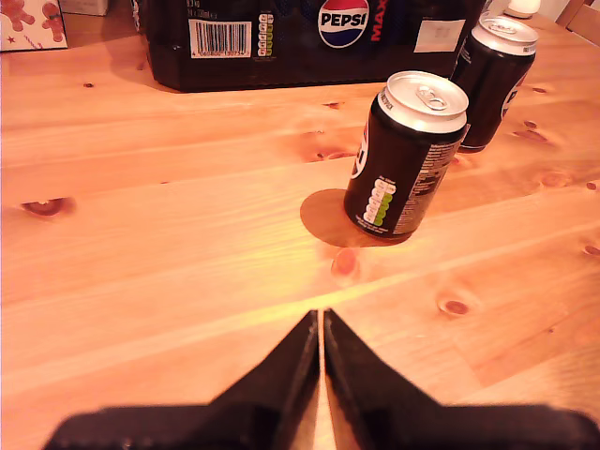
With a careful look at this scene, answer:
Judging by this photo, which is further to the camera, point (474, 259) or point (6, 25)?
point (6, 25)

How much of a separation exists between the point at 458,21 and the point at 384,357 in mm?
419

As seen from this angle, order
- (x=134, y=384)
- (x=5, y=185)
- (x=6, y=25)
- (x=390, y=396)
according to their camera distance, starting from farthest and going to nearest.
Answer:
(x=6, y=25) > (x=5, y=185) > (x=134, y=384) > (x=390, y=396)

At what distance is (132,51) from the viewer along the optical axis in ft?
1.578

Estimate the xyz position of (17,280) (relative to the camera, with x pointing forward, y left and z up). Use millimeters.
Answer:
(266, 181, -32)

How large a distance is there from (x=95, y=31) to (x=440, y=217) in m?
0.446

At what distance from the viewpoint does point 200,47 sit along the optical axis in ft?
1.351

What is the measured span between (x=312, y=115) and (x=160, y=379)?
0.999 feet

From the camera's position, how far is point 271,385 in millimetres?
86

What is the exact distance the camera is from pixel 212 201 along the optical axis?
0.339 metres

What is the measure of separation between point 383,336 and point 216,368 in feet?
0.356

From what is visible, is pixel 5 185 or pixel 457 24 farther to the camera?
pixel 457 24

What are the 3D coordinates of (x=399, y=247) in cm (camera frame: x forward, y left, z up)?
(33.5, -7.4, -1.3)

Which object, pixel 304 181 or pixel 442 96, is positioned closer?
pixel 442 96

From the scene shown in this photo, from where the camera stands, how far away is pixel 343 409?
0.093 m

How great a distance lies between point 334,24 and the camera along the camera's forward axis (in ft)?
1.465

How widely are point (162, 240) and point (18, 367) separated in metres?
0.113

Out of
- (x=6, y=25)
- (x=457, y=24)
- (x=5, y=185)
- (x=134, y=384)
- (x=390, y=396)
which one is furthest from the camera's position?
(x=457, y=24)

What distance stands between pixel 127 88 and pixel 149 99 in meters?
0.029

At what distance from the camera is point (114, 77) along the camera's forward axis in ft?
1.442

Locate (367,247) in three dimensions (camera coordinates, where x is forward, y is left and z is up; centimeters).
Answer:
(32.9, -4.7, -1.4)

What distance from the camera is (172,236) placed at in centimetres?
30.9

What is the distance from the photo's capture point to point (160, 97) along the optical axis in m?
0.427
